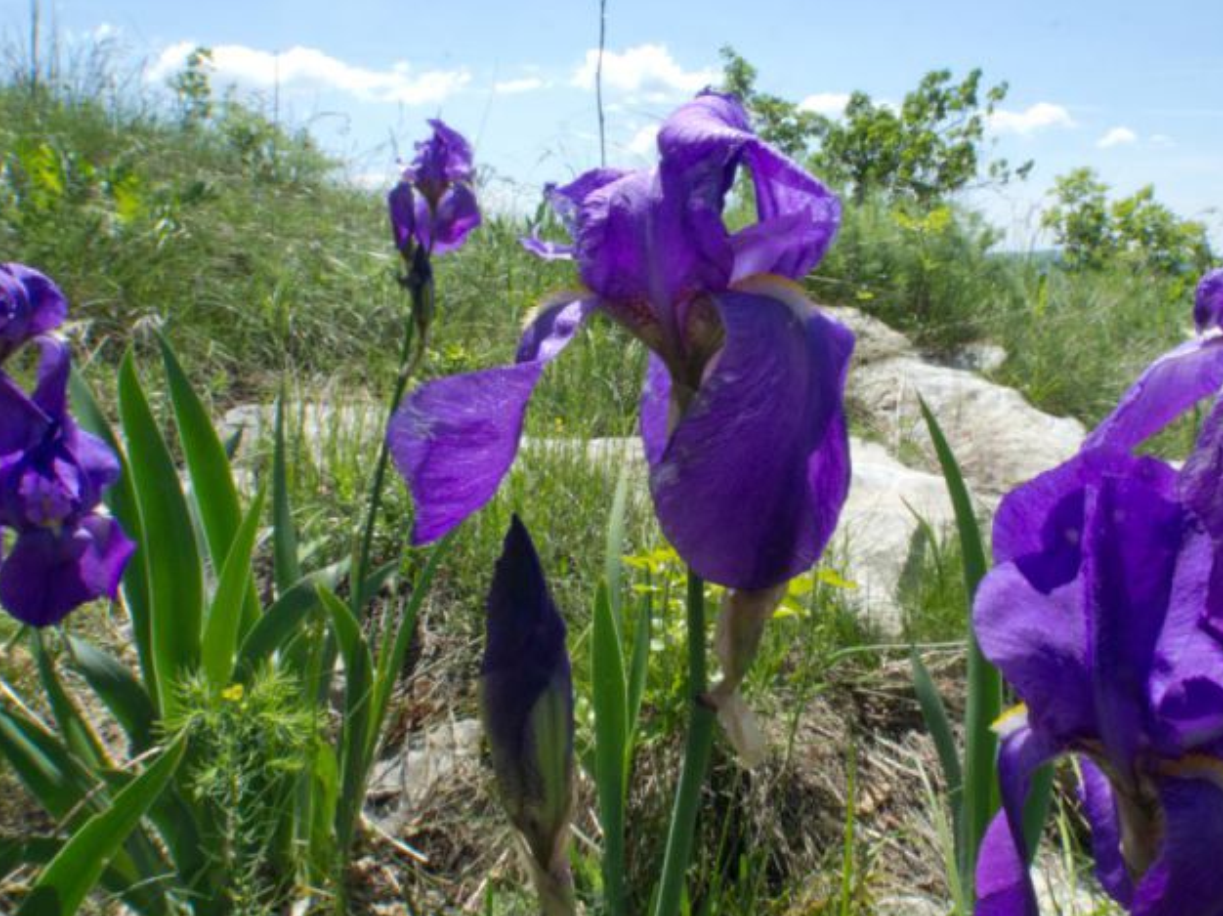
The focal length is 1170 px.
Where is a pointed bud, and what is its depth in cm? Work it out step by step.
Pixel: (530, 702)
Edges: (514, 518), (542, 866)
Size in pixels = sqrt((542 - 514)**2 + (866 - 518)**2) = 349 px
Actual size ~ 7.2 cm
Depth = focal length * actual size / size in pixels = 1170 * 7.2 / 349 = 24.1 cm
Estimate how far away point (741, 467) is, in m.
0.206
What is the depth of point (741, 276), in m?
0.240
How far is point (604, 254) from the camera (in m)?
0.235
